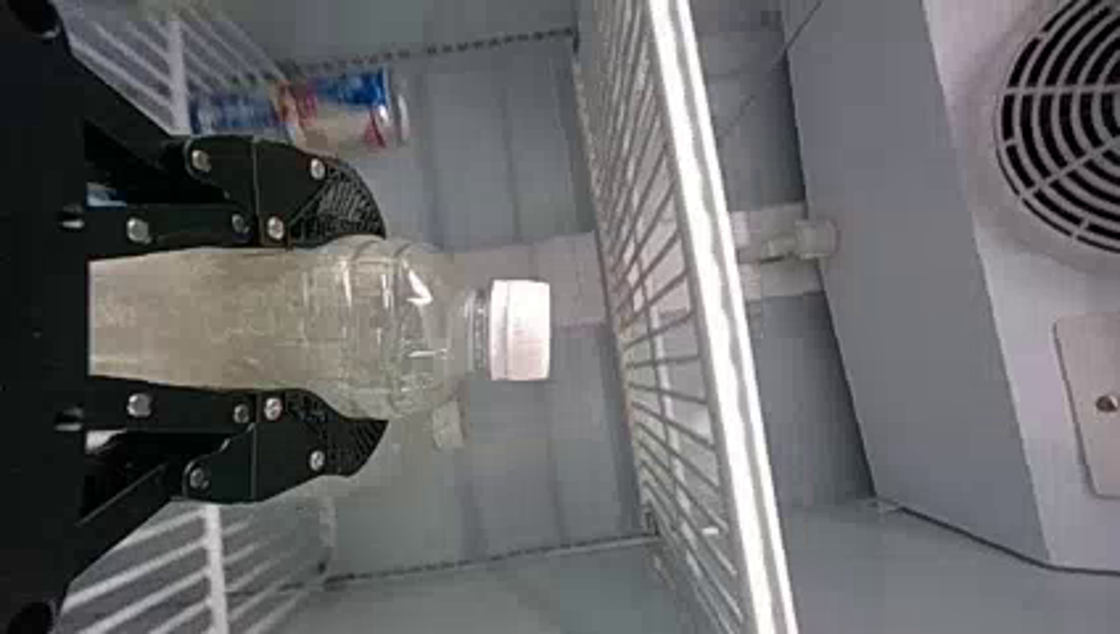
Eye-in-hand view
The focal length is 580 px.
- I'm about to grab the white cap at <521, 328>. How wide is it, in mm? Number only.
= 17
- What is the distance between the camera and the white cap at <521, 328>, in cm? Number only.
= 15.9
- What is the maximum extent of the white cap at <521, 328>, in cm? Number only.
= 2.8
